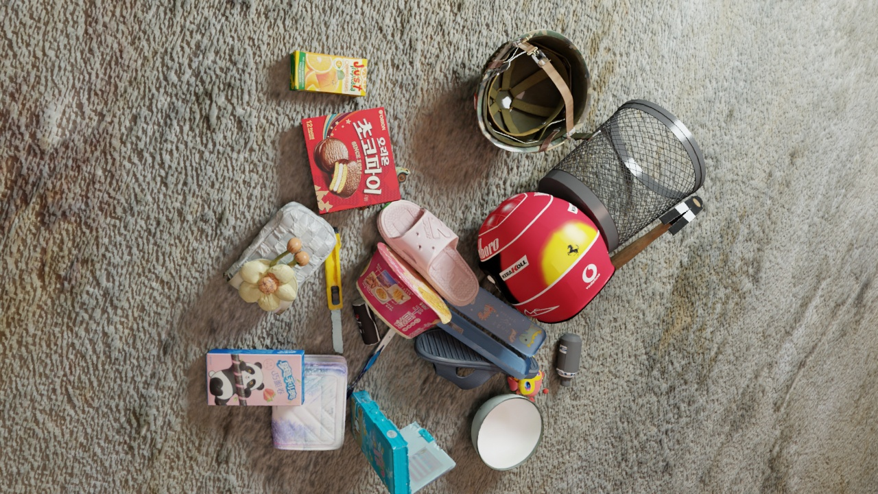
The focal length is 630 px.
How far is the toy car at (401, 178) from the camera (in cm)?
107.6
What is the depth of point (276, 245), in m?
0.938
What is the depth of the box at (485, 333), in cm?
118.3
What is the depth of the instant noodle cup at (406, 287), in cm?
107.4
